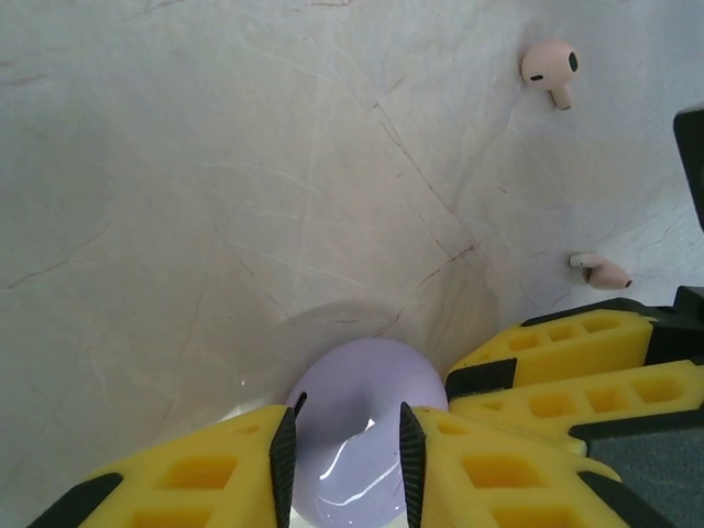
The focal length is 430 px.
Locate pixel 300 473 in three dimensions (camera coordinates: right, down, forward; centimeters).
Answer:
(-1.0, 4.6, 9.6)

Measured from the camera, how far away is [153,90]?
0.257 ft

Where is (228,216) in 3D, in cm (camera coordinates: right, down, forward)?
(-2.5, -1.0, 9.1)

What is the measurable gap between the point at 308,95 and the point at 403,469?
0.084 m

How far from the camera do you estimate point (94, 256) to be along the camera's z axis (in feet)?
0.254

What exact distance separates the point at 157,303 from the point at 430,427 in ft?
0.189

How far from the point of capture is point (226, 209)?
0.091 m

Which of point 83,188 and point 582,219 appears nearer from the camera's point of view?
point 83,188

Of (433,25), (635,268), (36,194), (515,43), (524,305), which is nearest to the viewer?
(36,194)

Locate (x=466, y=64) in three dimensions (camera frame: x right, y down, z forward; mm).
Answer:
(35, -59, 125)

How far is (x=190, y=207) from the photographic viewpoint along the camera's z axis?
0.086m

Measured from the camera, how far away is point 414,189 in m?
0.121

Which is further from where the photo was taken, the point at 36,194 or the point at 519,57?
the point at 519,57

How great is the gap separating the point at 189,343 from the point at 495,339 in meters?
0.103

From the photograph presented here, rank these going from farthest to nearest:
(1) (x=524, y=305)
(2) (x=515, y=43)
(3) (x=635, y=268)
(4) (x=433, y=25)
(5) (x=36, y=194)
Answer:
(3) (x=635, y=268), (1) (x=524, y=305), (2) (x=515, y=43), (4) (x=433, y=25), (5) (x=36, y=194)

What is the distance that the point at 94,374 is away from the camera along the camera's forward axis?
81 mm

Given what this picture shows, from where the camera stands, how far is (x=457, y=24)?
0.393ft

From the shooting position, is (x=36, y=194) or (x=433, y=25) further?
(x=433, y=25)

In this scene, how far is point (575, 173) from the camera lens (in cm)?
17.3

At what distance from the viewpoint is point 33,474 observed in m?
0.078

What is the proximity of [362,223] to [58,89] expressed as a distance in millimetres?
69

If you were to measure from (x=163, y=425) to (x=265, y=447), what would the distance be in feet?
0.103

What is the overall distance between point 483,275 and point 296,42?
0.311ft
